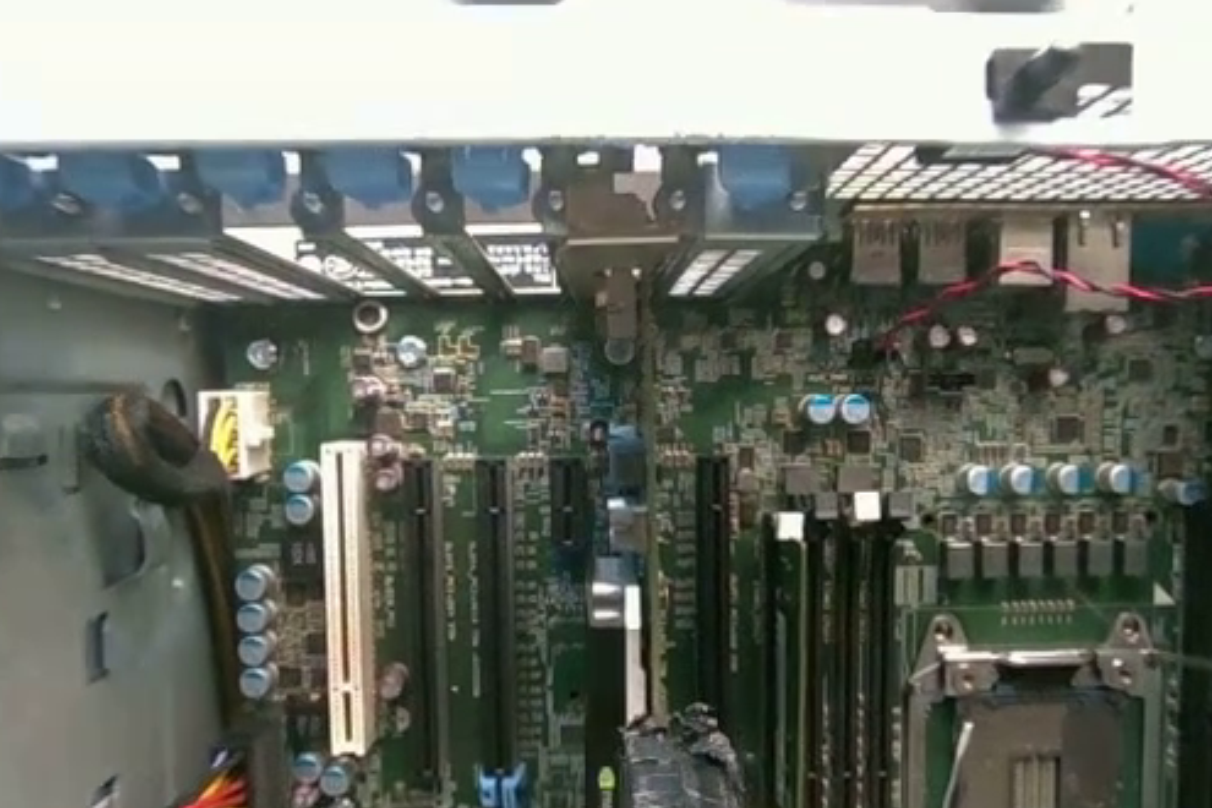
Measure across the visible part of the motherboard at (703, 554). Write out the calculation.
Actual span ≈ 27.3 cm
Opposite edges: (238, 537), (1182, 572)
Span in pixels = √((1182 - 238)² + (572 - 537)²) = 945 px
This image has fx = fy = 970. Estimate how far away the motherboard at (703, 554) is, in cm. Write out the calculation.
Distance from the camera = focal length · actual span / span in pixels = 970 · 27.3 / 945 = 28.0 cm
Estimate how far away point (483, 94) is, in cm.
12.1
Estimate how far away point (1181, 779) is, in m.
0.285
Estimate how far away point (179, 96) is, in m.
0.120
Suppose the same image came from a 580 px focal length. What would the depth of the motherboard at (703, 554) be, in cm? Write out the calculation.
Distance from the camera = focal length · actual span / span in pixels = 580 · 27.3 / 945 = 16.8 cm
